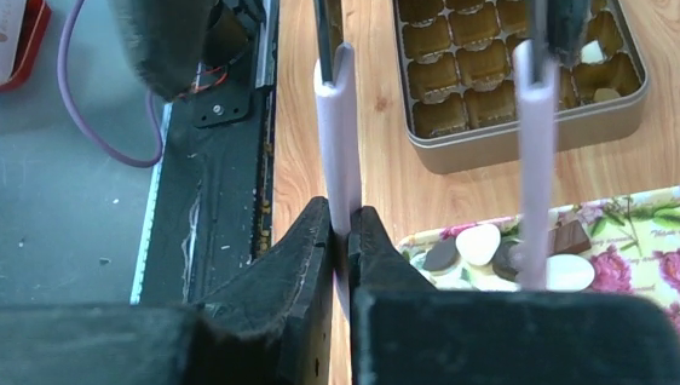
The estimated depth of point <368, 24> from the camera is fifty-five centimetres.
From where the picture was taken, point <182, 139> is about fifty-eight centimetres away.
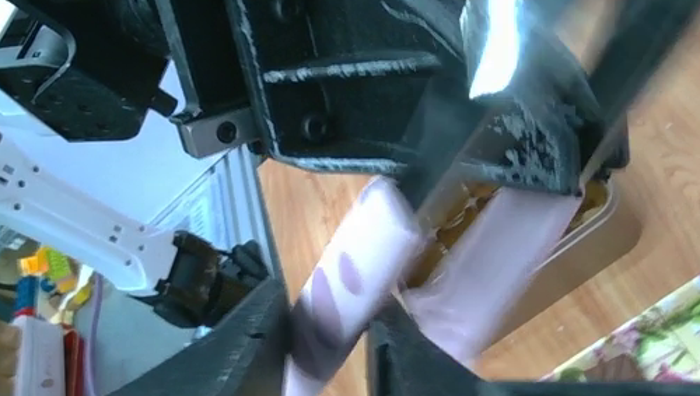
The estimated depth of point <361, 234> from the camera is twelve centimetres.
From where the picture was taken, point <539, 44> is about eleven centimetres away.
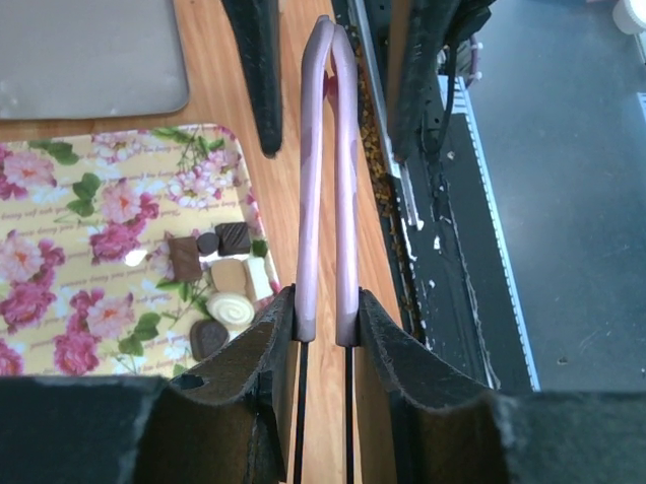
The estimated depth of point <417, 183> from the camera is forty-seven centimetres.
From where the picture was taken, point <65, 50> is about thirty-seven centimetres away.
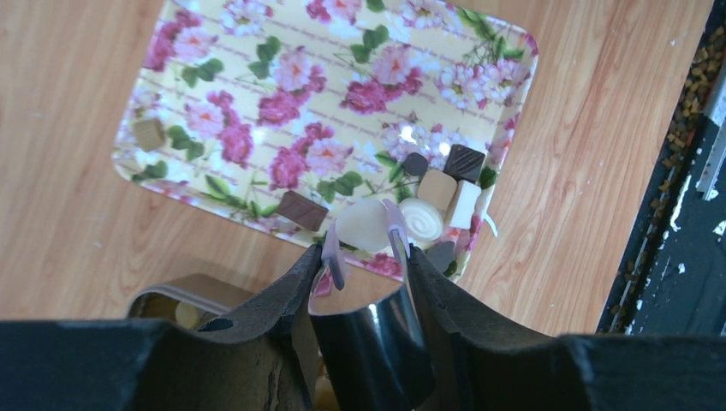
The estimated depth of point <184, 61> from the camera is thirty-one centimetres.
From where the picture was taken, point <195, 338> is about four centimetres away.
